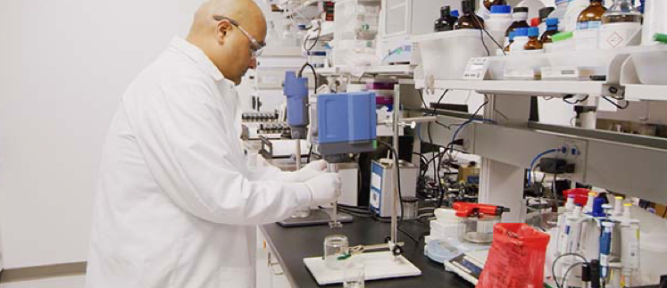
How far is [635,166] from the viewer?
1.31 m

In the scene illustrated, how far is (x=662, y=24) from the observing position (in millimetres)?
896

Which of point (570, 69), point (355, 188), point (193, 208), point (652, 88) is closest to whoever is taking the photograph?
point (652, 88)

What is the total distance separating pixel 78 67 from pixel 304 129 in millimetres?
2400

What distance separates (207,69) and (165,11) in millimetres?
2690

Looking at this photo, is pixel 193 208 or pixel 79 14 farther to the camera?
pixel 79 14

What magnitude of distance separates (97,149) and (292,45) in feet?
5.36

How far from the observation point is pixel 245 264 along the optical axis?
1.58m

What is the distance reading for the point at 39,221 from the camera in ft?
12.3

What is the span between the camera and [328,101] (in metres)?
1.63

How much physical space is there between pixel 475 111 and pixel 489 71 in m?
0.65

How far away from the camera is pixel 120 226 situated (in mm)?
1487

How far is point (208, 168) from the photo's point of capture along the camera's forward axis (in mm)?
1329

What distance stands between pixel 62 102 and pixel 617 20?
145 inches

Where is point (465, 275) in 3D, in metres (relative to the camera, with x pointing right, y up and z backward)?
(0.36, -0.36, -1.43)

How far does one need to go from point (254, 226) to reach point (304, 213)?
1.65 feet

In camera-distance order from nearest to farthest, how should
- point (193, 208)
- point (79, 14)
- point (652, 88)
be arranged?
point (652, 88)
point (193, 208)
point (79, 14)

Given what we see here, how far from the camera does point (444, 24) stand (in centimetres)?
162

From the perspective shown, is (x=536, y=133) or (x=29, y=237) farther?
(x=29, y=237)

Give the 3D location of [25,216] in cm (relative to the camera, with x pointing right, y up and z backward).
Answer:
(-219, -51, -372)

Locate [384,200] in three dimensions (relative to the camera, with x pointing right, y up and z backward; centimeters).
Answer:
(21, -23, -212)

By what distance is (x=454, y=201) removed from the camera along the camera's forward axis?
2.21 meters

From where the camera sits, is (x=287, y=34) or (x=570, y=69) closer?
(x=570, y=69)
